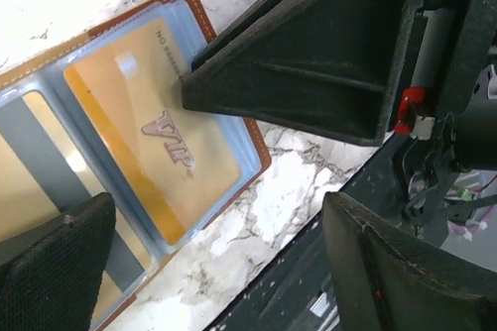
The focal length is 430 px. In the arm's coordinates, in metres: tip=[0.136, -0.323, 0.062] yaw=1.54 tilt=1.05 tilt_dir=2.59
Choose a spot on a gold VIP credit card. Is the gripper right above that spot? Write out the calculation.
Gold VIP credit card: at (162, 143)
Spot straight below the gripper: (154, 190)
Error right in the picture ≈ 0.004 m
Error up in the picture ≈ 0.020 m
Picture right, in the arm's axes = (cos(yaw), sin(yaw)) = (cos(1.54), sin(1.54)) = (0.031, 1.000)
Picture up, in the arm's axes = (-sin(yaw), cos(yaw)) = (-1.000, 0.031)
Move = error right * picture right + error up * picture up = 0.004 * (0.031, 1.000) + 0.020 * (-1.000, 0.031) = (-0.020, 0.005) m
Target = tip + move = (0.136, -0.323) + (-0.020, 0.005) = (0.116, -0.318) m
Length of the move = sqrt((-0.020)^2 + 0.005^2) = 0.021 m
Lined up (within 0.02 m)? 0.021 >= 0.02, so no
